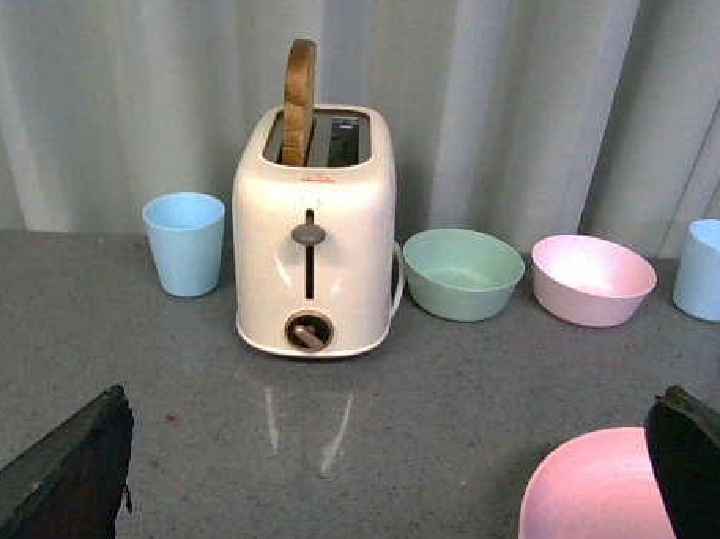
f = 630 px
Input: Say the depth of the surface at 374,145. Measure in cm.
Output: around 55.0 centimetres
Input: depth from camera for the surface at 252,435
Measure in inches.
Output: around 18.5 inches
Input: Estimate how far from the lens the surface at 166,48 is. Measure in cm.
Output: around 59.8 centimetres
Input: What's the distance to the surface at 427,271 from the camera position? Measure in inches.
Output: around 27.1 inches
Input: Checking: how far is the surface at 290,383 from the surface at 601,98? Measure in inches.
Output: around 16.2 inches
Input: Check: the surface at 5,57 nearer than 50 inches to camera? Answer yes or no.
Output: yes
